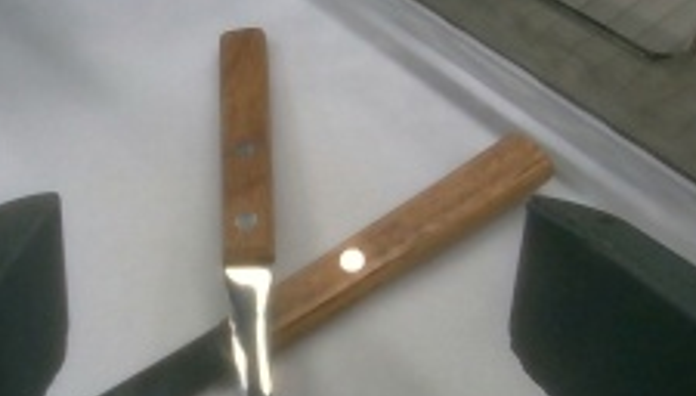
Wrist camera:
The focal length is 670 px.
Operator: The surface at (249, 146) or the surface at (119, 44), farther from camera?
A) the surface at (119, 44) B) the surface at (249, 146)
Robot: A)
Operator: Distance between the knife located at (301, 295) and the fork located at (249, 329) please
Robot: 1.6 cm.
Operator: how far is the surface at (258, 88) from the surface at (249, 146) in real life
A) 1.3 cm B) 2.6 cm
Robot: B)
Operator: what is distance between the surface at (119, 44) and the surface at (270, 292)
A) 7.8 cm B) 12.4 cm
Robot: B)
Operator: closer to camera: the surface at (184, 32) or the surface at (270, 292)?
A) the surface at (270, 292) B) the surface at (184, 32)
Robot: A)
